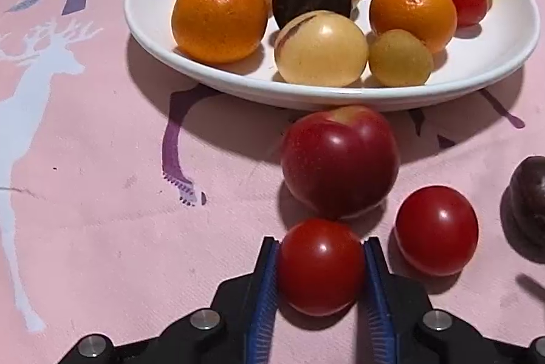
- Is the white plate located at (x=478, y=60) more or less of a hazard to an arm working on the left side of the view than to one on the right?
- less
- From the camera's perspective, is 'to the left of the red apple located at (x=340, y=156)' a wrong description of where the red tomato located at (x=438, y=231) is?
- yes
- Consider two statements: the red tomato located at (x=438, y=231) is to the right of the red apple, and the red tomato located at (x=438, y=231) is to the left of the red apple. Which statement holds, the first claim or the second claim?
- the first claim
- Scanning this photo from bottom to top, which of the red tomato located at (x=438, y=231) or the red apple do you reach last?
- the red apple
